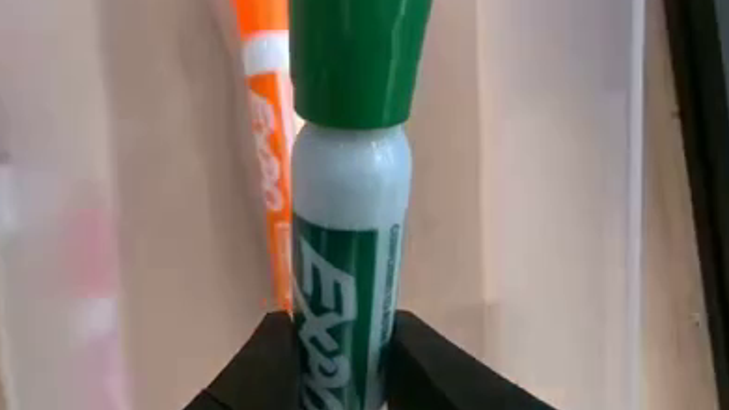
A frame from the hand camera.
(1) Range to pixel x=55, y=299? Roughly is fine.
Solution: 17 cm
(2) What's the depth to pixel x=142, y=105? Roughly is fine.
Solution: 17 cm
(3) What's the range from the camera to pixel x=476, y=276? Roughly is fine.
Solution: 19 cm
